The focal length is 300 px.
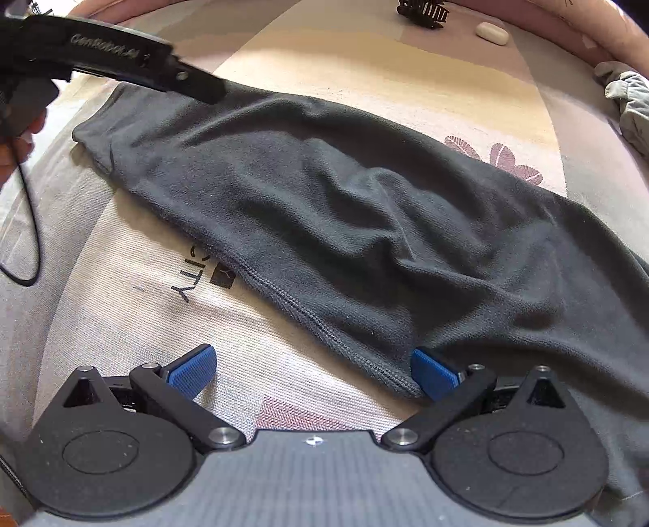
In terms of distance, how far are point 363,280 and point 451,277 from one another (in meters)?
0.05

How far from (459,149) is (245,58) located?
25.2cm

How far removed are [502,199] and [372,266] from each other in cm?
10.6

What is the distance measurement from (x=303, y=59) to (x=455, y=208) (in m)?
0.23

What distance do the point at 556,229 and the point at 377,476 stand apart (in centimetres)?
21.5

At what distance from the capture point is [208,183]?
0.641 feet

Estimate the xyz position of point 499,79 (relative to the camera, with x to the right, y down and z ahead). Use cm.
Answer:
(20.7, -22.1, 23.4)

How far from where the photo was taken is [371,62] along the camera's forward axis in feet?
0.82

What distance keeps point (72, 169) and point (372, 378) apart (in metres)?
0.36

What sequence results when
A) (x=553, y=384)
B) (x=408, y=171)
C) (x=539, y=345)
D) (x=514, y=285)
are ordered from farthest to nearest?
(x=408, y=171) > (x=514, y=285) > (x=539, y=345) > (x=553, y=384)

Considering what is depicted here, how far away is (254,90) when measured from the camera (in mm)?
222

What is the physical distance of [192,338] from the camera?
16.4cm

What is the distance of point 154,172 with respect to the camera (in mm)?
208

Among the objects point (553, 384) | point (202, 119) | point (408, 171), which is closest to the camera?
point (553, 384)

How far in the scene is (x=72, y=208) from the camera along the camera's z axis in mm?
216

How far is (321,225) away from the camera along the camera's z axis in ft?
0.57

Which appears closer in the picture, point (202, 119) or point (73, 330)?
point (73, 330)

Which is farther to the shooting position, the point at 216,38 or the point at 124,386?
the point at 216,38

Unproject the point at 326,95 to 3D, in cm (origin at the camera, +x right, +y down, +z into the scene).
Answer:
(1.2, -15.9, 23.0)

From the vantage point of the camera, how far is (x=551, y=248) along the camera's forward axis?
0.16 meters

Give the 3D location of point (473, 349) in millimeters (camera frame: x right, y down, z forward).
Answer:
(86, 38, 144)

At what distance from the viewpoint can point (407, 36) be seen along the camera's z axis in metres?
0.27

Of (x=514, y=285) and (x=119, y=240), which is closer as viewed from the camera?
(x=514, y=285)
